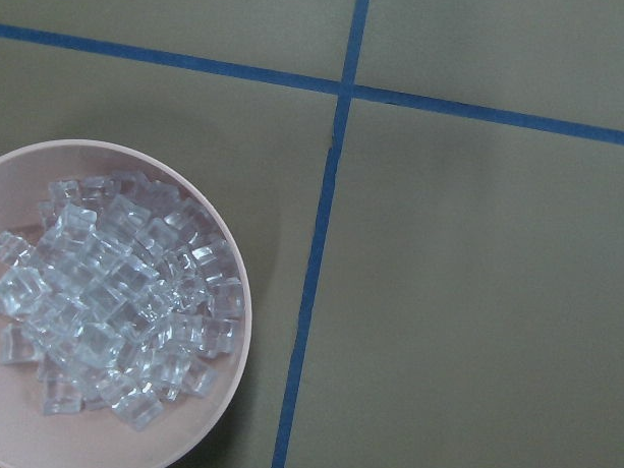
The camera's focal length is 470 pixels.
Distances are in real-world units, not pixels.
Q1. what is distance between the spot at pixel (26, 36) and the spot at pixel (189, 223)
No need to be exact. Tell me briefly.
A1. 21 centimeters or so.

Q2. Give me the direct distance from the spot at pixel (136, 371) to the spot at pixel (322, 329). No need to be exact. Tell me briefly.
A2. Around 14 centimeters.

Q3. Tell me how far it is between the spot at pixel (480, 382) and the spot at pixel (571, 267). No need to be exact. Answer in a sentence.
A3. They're about 11 centimeters apart.

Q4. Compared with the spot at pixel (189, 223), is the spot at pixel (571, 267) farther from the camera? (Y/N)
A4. Y

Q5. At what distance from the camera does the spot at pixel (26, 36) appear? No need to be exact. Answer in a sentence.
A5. It's 36 centimeters away.

